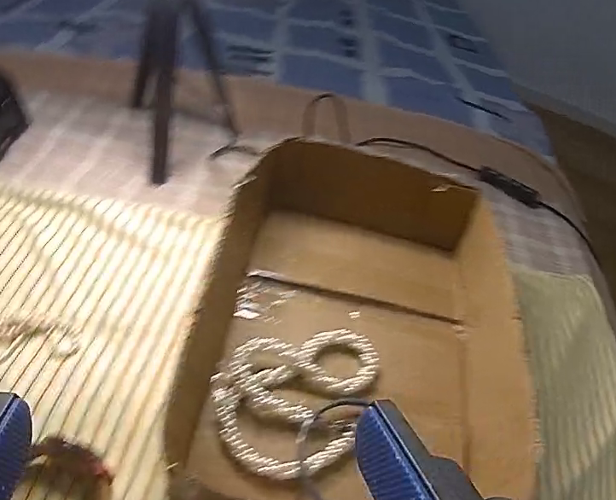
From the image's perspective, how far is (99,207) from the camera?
365mm

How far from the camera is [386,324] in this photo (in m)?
0.35

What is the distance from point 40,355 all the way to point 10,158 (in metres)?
0.22

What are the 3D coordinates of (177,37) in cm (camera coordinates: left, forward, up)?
(9.8, 39.0, 17.2)

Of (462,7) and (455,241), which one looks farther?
(462,7)

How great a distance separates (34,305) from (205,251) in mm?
124

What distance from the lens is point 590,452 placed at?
302 millimetres

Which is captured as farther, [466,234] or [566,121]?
[566,121]

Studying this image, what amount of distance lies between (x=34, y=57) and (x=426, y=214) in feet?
1.62

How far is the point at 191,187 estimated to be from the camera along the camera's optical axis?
42.3cm

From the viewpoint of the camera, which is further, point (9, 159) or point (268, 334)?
point (9, 159)

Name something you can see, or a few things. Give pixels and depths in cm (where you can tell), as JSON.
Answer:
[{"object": "red bracelet", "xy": [65, 493]}, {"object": "thick pearl rope", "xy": [280, 407]}, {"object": "dark ring", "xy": [342, 458]}, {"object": "cable", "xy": [506, 183]}, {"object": "cardboard box", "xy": [356, 187], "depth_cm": 39.5}]

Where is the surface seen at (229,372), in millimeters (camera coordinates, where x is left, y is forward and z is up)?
(41, 279, -67)

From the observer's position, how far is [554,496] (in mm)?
276

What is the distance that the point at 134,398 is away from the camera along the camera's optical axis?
27.2 cm

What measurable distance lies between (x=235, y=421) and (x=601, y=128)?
1.93m

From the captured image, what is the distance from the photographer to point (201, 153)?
0.46m

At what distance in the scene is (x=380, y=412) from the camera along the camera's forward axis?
0.12 meters
